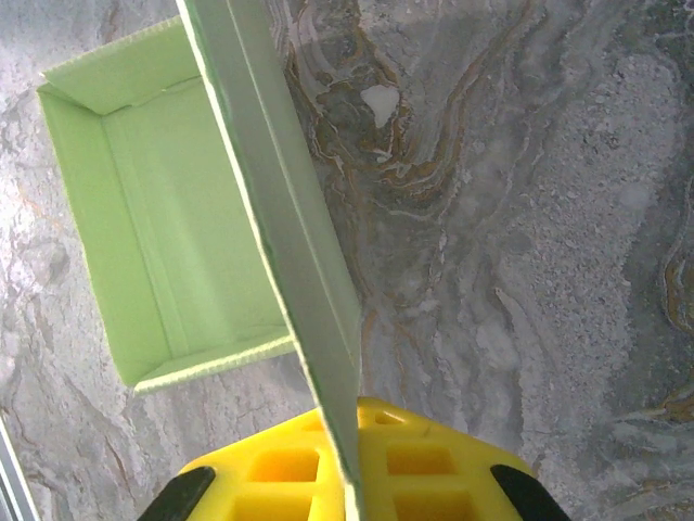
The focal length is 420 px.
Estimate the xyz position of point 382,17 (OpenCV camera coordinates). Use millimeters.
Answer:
(17, -124, 215)

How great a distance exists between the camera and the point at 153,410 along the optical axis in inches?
9.44

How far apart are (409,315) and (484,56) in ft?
0.43

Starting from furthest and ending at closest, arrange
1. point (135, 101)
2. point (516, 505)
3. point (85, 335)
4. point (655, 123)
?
point (85, 335)
point (135, 101)
point (655, 123)
point (516, 505)

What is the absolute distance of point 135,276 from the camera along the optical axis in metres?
0.21

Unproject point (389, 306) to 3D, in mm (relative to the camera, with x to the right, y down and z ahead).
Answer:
(21, 23, 214)

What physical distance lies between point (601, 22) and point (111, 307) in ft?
0.86

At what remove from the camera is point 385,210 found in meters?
0.21

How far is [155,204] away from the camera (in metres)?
0.22

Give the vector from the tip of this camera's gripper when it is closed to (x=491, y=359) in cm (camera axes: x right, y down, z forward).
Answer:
(6.8, 1.2, 11.0)

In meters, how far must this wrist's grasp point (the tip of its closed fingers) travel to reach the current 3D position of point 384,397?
0.13

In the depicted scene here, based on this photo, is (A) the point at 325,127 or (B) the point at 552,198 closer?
(B) the point at 552,198

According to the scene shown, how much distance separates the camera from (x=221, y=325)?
219mm

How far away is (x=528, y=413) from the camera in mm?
200

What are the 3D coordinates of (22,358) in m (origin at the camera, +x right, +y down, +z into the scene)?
(-0.201, 0.060, 0.258)

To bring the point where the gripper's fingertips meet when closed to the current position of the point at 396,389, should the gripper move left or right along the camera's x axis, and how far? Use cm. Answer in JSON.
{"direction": "right", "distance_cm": 2.3}

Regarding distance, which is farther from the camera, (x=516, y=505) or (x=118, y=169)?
(x=118, y=169)

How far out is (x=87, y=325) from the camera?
24.9 cm

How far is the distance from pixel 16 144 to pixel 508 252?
0.30m

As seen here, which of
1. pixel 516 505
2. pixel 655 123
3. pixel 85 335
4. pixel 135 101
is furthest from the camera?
pixel 85 335

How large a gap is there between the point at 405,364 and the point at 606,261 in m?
0.11

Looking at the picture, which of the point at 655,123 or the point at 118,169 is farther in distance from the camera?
the point at 118,169

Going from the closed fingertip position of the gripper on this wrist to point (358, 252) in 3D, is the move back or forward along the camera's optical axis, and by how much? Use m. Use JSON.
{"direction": "forward", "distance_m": 0.124}

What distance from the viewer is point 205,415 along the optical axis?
0.23 meters

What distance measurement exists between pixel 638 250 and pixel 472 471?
0.18 meters

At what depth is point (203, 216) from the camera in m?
0.22

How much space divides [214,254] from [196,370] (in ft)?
0.21
